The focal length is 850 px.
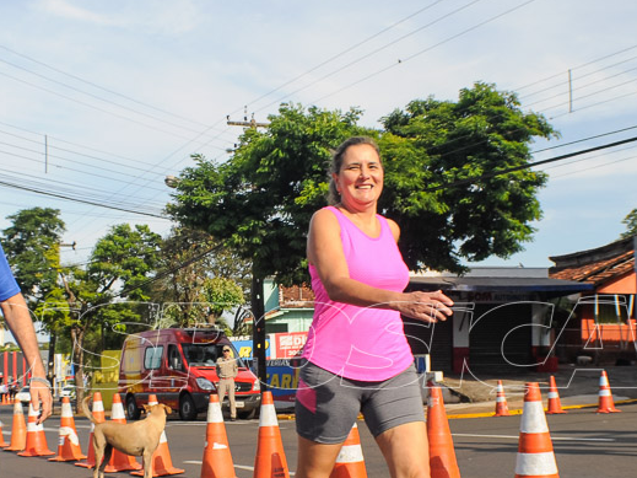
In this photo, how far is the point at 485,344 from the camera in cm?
1308

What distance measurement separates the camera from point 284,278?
83.2 ft

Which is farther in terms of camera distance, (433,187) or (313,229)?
(433,187)

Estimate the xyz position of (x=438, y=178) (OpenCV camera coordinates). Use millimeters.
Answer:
(3556, -1772, 25828)

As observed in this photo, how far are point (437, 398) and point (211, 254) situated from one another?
27727 mm

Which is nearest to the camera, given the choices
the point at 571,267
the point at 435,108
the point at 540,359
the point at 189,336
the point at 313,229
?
the point at 313,229

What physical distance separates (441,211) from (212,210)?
671 cm

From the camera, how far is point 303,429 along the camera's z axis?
3573 mm

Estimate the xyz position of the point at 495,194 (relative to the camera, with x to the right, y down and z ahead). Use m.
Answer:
(5.19, -1.28, 25.72)

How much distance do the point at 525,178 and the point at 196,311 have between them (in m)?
11.1

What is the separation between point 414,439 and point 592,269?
32.5m

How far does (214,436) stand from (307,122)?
17.3 m

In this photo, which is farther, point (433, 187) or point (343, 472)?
point (433, 187)

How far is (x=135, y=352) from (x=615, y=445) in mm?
13855

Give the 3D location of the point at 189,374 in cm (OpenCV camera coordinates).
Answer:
(-334, 350, 2162)

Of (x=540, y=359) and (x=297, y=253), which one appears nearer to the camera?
(x=540, y=359)

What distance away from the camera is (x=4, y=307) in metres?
3.59

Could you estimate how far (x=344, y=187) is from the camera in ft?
12.2

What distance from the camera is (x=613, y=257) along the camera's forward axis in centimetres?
3552

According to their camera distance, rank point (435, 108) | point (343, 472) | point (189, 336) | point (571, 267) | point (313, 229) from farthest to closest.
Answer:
point (571, 267) > point (435, 108) > point (189, 336) > point (343, 472) > point (313, 229)

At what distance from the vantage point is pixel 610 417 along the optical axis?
525 inches

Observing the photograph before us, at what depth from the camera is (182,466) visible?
993 centimetres

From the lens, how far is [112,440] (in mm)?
8242
